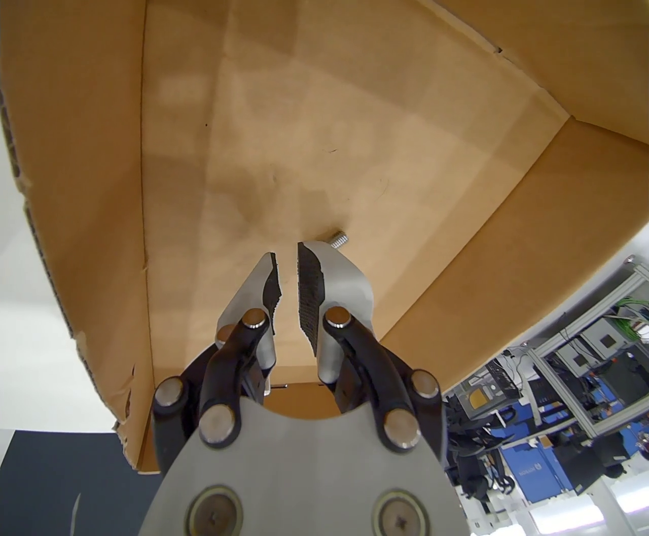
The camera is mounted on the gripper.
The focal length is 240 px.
Prompt: dist the spot at (484, 139) to the small threaded bolt at (338, 239)?
(A) 16.5 centimetres
(B) 5.3 centimetres
(C) 9.3 centimetres
Response: C

Prompt: Tell me if the small threaded bolt at (338, 239) is nearer to the camera than 20 centimetres.
(A) No
(B) Yes
Response: B

Prompt: Depth estimate for the spot at (204, 35), please.
(A) 3.6 centimetres
(B) 1.7 centimetres
(C) 7.7 centimetres
Response: C

Prompt: Seen from the camera, which is farther off, the spot at (288, 27) or the spot at (484, 139)?
(A) the spot at (484, 139)
(B) the spot at (288, 27)
Response: A

Prompt: At what distance from the camera does the spot at (39, 266) appear?
(A) 18.5 centimetres
(B) 7.9 centimetres
(C) 5.2 centimetres
(D) 12.1 centimetres
Response: D

Prompt: Let me know the depth of the spot at (366, 232).
(A) 14.9 centimetres
(B) 7.4 centimetres
Response: A

Prompt: How far is the spot at (288, 27) to the spot at (204, 35)?
(A) 6.1 centimetres
(B) 13.2 centimetres
(C) 2.8 centimetres
Response: C

Prompt: Calculate the distance from the spot at (154, 181) to the spot at (39, 266).
(A) 4.0 centimetres
(B) 8.4 centimetres
(C) 1.9 centimetres
Response: B

